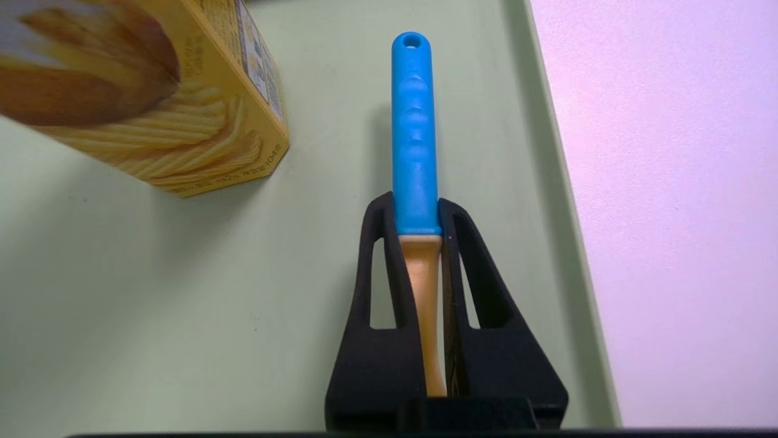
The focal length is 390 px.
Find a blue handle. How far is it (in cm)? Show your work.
Position in the image: (414, 169)
Edge pixels: (392, 135), (434, 132)
Size in pixels = sqrt((434 - 392)^2 + (135 - 132)^2) = 42 px
Real size: about 1.6 cm
Depth = focal length * real size / size in pixels = 390 * 1.6 / 42 = 14.9 cm
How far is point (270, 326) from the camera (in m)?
0.151
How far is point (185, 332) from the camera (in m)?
0.152
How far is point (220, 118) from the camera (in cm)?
11.4
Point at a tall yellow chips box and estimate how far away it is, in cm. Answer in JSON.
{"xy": [138, 78], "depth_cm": 8.8}
